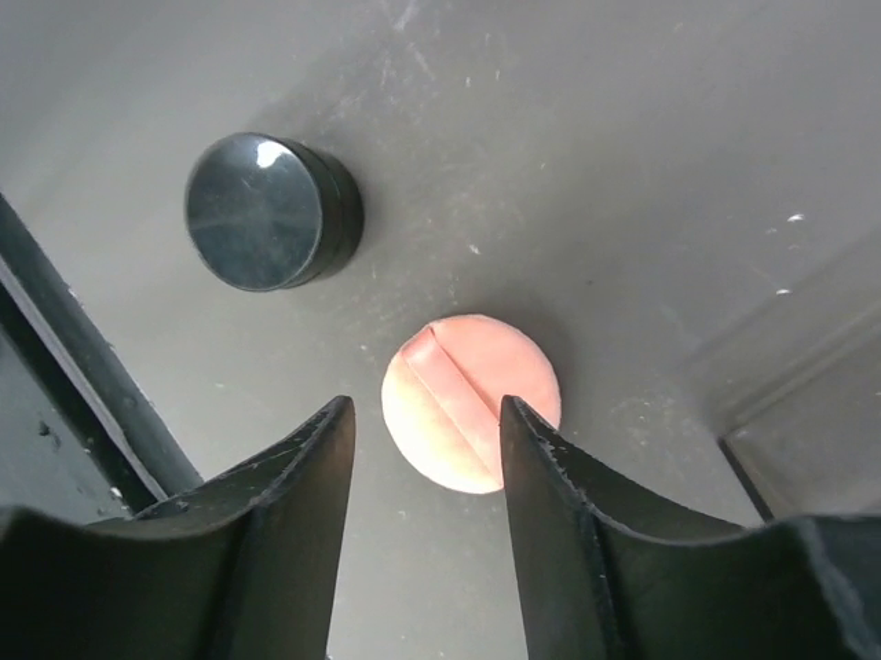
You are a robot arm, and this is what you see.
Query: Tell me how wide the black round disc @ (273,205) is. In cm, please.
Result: 5.2 cm
